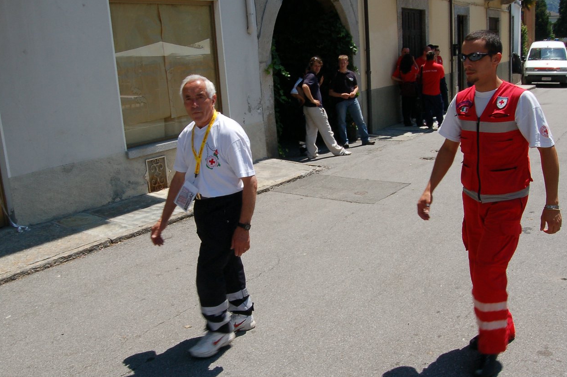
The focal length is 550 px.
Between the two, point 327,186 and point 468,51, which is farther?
point 327,186

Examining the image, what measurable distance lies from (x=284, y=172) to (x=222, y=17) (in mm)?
2591

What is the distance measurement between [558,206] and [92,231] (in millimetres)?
4642

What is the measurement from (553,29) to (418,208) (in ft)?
288

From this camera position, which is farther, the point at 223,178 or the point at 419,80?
the point at 419,80

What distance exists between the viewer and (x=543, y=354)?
3284mm

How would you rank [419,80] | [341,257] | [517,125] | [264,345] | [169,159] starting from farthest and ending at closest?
[419,80] > [169,159] > [341,257] > [264,345] > [517,125]

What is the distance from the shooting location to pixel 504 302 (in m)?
3.08

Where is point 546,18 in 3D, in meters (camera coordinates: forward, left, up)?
(62.92, -30.24, 19.57)

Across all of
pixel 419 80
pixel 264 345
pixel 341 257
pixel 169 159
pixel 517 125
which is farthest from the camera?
pixel 419 80

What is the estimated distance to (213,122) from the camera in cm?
345

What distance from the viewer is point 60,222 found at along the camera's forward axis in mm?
6261

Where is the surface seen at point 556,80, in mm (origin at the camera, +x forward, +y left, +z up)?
(23150, -11508, 4537)

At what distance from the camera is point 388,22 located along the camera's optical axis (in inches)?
519

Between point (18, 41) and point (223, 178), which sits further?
point (18, 41)

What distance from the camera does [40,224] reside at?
6159mm

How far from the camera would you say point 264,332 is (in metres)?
3.73

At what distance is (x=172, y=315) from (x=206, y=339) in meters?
0.68

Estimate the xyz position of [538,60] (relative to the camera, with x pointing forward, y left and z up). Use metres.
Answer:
(24.26, -11.27, 5.66)

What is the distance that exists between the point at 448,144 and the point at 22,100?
4.71 meters

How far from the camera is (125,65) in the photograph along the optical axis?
724cm

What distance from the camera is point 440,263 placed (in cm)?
479

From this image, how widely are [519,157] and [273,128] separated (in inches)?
265
